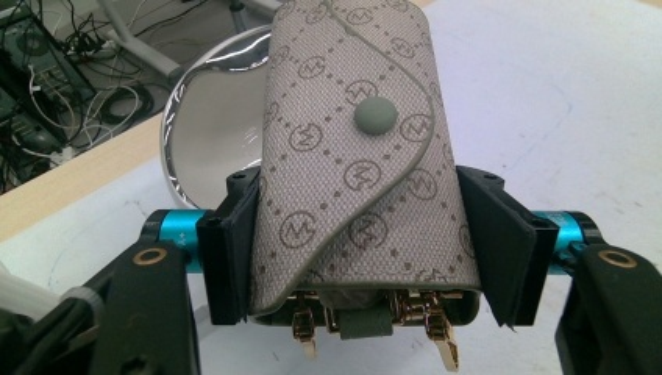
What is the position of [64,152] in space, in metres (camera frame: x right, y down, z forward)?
(-0.910, -0.120, 1.147)

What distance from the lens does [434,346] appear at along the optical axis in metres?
0.19

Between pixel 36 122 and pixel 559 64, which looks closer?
pixel 559 64

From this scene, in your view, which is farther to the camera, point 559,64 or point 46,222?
point 559,64

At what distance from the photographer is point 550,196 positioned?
0.783 ft

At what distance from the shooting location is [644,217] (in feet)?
0.74

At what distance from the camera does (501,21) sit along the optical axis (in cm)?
36.7

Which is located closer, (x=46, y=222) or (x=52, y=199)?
(x=46, y=222)

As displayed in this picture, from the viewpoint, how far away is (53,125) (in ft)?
3.79

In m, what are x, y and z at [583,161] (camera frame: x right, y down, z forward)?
(0.191, -0.020, 0.254)

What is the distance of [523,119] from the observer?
282 millimetres

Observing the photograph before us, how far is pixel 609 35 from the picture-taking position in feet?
1.13

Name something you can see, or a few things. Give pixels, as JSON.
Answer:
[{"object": "grey monogram key pouch", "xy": [355, 164]}]

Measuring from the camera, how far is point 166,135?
152 mm

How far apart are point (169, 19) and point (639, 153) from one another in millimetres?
1910

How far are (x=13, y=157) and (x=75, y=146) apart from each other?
164mm

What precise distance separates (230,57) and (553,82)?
0.29 meters

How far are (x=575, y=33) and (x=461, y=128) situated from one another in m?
0.19
